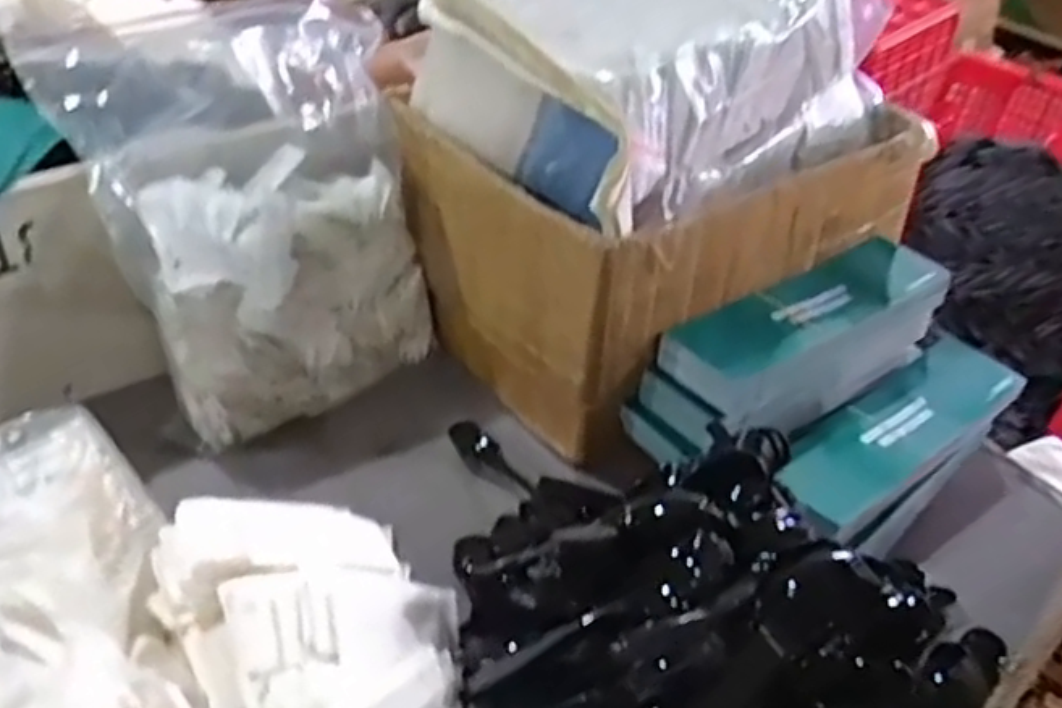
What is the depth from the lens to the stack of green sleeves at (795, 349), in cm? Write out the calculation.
Opposite edges: (677, 401), (949, 277)
Actual size across the view ≈ 25.1 cm
Size in the image = √((949 − 677)² + (401 − 277)²) = 299 px
Focal length ≈ 990 px
Depth = focal length × actual size / size in the image = 990 × 25.1 / 299 = 83.1 cm
